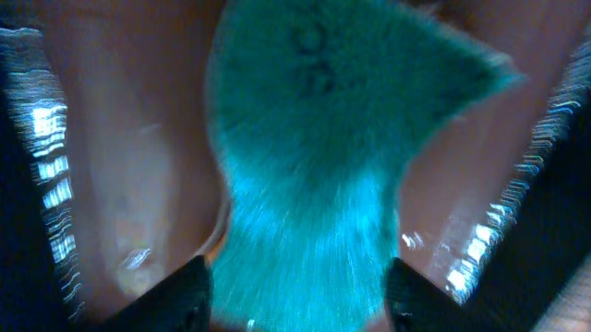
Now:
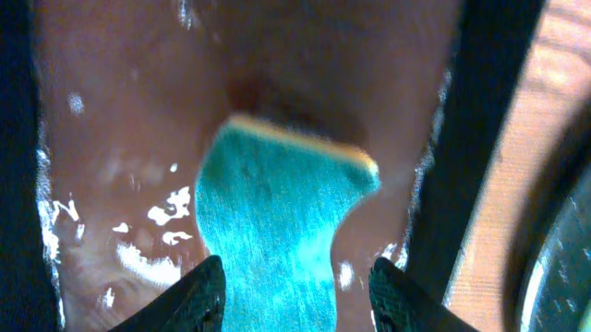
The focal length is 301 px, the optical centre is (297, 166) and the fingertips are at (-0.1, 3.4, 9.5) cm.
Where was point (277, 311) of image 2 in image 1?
[318, 263]
